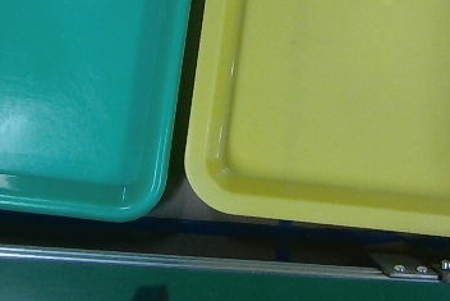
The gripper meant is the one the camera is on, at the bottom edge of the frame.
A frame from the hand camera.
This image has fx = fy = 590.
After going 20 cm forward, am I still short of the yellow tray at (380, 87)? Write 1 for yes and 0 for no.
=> 1
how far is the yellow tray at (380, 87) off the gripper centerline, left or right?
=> My estimate is 46 mm right.
